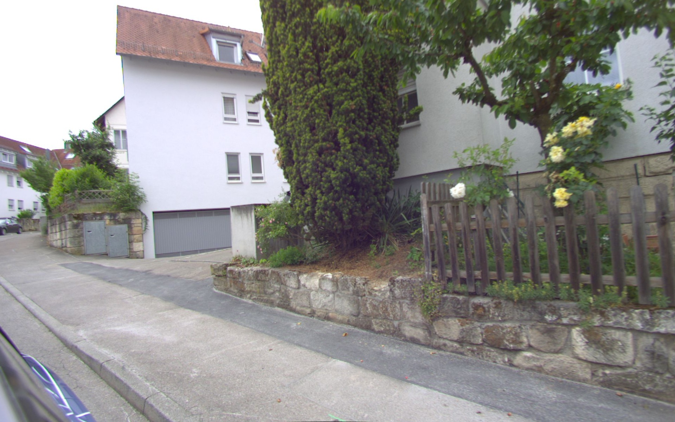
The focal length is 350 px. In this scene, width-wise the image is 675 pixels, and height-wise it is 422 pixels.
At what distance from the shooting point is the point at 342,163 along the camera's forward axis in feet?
14.0

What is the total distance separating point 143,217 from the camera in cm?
1443

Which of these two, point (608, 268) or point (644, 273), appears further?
point (644, 273)

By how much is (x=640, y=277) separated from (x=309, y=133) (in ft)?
11.2

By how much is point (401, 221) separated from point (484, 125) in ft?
5.86

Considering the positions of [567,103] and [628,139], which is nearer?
[567,103]

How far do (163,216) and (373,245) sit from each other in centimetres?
1258

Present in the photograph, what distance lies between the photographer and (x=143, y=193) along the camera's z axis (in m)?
14.5

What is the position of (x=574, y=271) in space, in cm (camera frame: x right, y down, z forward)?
(205, 51, 297)

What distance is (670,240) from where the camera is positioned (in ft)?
7.50

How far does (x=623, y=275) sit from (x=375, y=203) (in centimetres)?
265

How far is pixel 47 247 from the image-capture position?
48.9 ft

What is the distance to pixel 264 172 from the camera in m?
17.1

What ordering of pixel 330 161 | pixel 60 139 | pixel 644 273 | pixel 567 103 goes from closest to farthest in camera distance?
pixel 644 273 < pixel 567 103 < pixel 330 161 < pixel 60 139

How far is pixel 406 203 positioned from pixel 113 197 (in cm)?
1268

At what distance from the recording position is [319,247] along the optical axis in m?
5.83

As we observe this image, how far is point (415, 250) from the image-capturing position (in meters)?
4.70

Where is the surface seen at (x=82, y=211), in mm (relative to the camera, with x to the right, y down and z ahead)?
(-9521, 44, 13362)

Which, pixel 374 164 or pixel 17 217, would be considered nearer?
pixel 374 164

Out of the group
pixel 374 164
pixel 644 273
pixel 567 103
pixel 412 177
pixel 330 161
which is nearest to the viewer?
pixel 644 273

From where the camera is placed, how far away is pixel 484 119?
5.04 m

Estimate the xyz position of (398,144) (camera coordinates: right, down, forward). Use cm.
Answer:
(95, -91, 504)

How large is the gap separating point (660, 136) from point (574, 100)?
231cm
